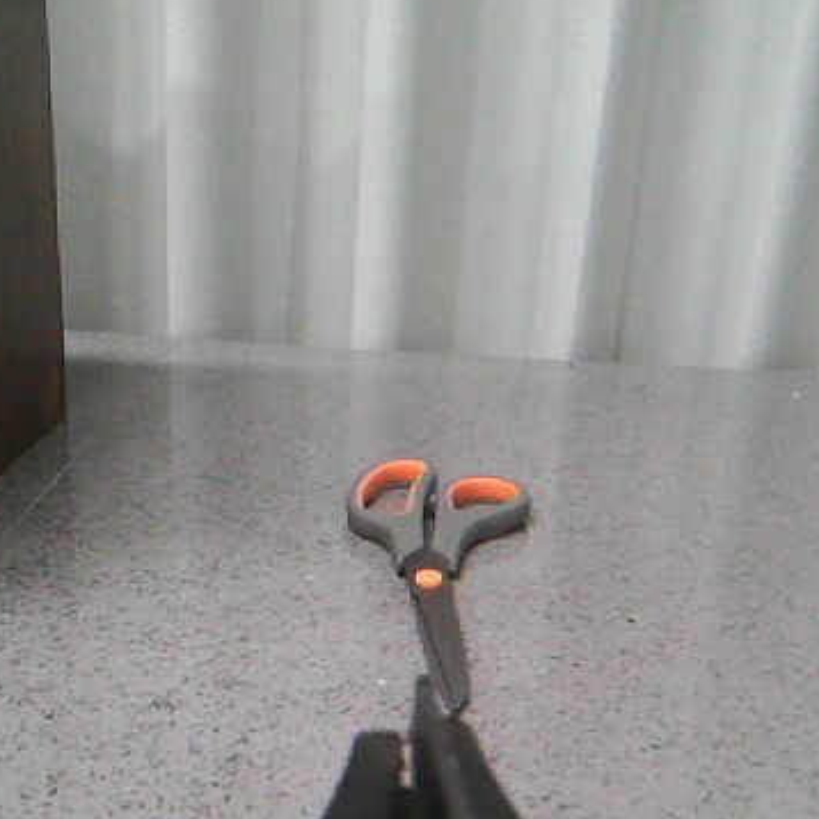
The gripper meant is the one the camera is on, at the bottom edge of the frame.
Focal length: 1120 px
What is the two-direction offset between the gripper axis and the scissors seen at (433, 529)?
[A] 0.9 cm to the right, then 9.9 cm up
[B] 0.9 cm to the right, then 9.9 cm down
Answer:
[B] 0.9 cm to the right, then 9.9 cm down
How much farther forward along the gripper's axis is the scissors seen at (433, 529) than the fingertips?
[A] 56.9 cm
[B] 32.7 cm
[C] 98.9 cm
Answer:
[B] 32.7 cm
